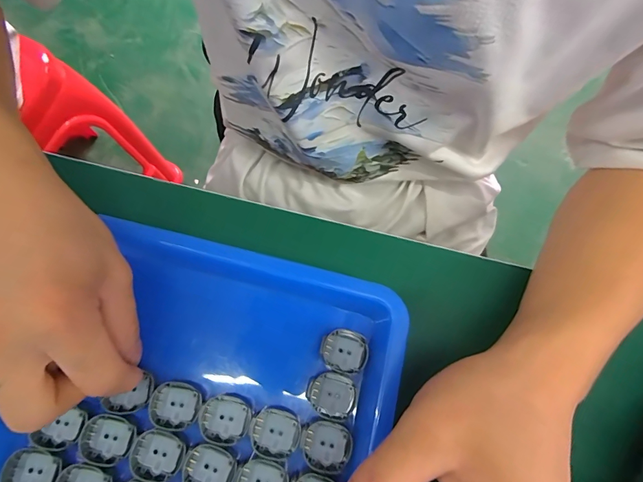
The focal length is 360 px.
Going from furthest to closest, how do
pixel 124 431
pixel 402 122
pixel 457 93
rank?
pixel 402 122, pixel 457 93, pixel 124 431

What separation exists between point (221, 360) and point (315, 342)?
61mm

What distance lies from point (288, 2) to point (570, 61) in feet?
0.54

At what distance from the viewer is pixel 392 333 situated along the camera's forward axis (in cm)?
21.4

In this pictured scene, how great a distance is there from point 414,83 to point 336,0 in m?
0.07

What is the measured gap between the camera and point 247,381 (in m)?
0.23

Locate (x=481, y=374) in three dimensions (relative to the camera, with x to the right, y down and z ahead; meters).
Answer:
(0.074, 0.062, 0.172)

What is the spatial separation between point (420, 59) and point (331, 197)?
0.16 meters

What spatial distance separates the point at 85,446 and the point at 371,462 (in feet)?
0.52

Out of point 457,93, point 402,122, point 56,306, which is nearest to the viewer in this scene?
point 56,306

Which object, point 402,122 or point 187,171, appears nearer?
point 402,122

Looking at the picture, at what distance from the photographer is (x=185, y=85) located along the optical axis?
1.07m

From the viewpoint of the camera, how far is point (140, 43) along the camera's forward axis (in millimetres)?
1135

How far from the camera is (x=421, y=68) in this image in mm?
226

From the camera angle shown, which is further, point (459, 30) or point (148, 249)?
point (148, 249)

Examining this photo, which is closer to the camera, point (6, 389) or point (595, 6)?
point (6, 389)

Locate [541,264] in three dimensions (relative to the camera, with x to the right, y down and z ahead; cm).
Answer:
(13.5, 1.4, 23.2)

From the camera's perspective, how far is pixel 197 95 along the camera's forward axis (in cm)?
106.4

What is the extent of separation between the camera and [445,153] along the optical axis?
294 millimetres

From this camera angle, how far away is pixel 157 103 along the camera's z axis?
1.03 m

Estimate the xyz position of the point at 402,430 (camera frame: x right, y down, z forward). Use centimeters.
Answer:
(3.6, 8.4, 16.2)

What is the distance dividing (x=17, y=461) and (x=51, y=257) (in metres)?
0.13

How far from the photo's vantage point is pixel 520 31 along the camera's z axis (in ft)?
0.61
